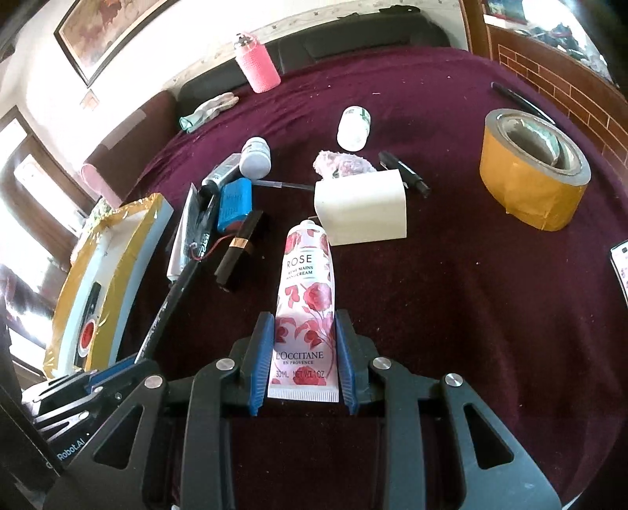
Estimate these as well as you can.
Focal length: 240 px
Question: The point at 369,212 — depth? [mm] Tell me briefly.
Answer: Looks like 141 mm.

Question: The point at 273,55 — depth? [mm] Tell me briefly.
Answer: Looks like 1083 mm.

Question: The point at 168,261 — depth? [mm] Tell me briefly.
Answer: Looks like 243 mm.

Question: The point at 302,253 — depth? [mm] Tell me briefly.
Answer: Looks like 130 mm.

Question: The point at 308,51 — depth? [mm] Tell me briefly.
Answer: Looks like 1035 mm.

